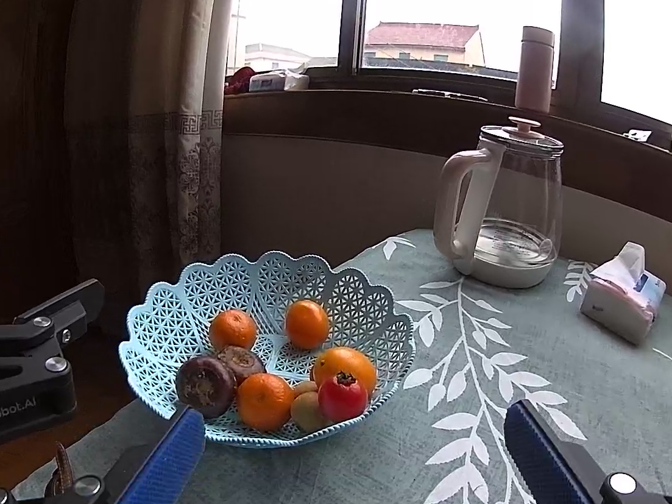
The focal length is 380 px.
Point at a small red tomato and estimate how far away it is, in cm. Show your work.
Position in the image: (342, 398)
Edge pixels: (327, 380), (355, 417)
Span in the image = √((355 - 327)² + (417 - 380)²) = 46 px
Real span ≈ 2.7 cm
Distance = focal length · real span / span in the image = 380 · 2.7 / 46 = 22.3 cm
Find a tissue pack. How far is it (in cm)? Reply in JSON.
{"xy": [623, 296], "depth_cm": 35.0}
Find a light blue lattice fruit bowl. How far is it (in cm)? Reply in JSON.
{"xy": [169, 326], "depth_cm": 28.3}
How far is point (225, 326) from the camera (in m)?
0.282
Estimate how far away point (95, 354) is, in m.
1.271
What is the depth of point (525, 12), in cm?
55.9
